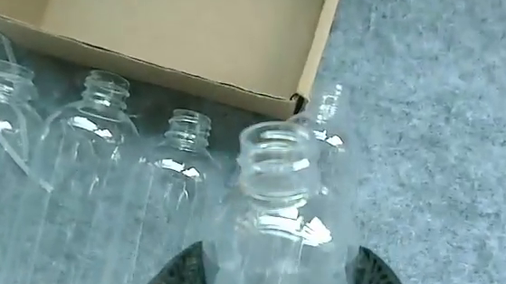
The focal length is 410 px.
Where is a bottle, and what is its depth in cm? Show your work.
Location: (56, 263)
Opposite edges: (25, 189), (117, 209)
Size in the image = √((117 − 25)² + (209 − 189)²) = 94 px
Physical size ≈ 4.6 cm
Distance = focal length × physical size / size in the image = 410 × 4.6 / 94 = 20.1 cm
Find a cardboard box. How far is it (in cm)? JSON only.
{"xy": [233, 34], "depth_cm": 21.4}
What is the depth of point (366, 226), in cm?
20.4
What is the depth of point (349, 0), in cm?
22.0
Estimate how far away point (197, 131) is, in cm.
18.3
